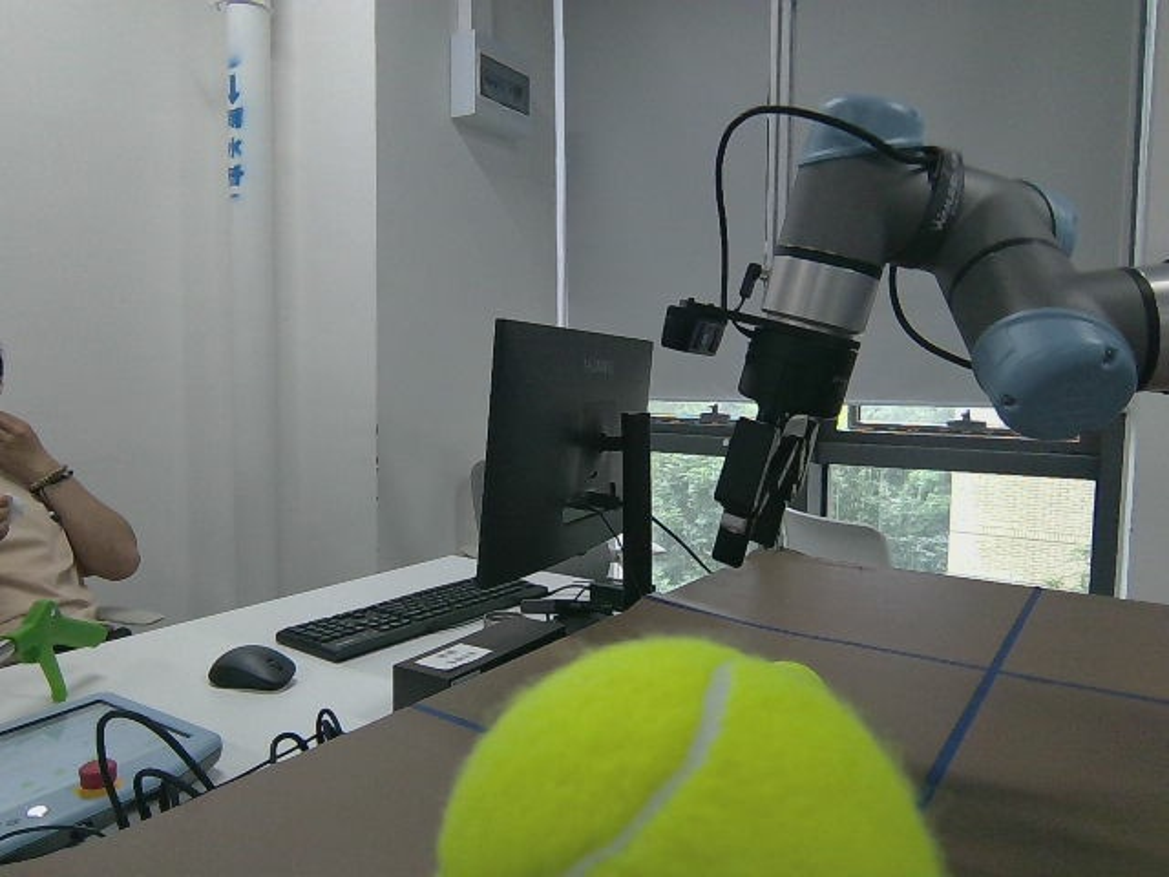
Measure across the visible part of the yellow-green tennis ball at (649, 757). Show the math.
True size ≈ 5.2 cm
Opposite edges: (470, 757), (888, 757)
Apparent size = 888 − 470 = 418 px
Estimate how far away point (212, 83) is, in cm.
255.9
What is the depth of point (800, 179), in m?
0.556
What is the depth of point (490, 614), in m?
1.341
